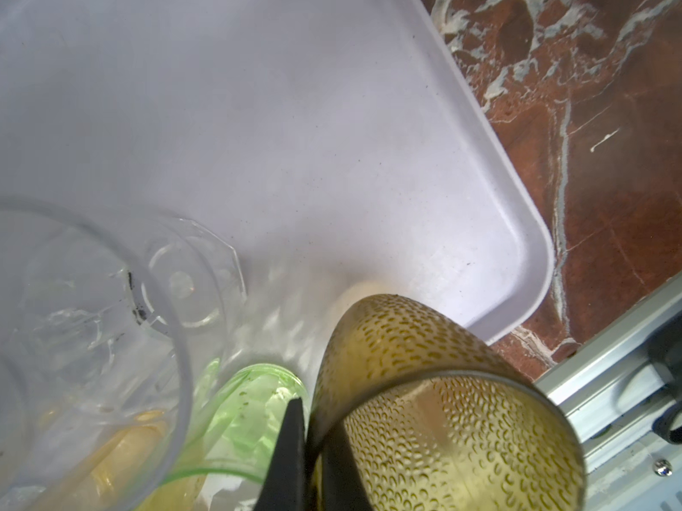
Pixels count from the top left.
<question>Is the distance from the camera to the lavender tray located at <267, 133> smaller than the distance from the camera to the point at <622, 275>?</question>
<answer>yes</answer>
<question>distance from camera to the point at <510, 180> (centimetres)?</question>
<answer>around 14.8 cm</answer>
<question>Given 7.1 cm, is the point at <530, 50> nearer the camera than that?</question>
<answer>no</answer>
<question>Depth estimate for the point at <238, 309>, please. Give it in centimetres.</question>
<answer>around 15.7 cm</answer>
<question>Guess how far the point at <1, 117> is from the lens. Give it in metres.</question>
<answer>around 0.134 m</answer>
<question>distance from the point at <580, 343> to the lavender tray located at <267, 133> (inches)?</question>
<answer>around 8.2 in</answer>
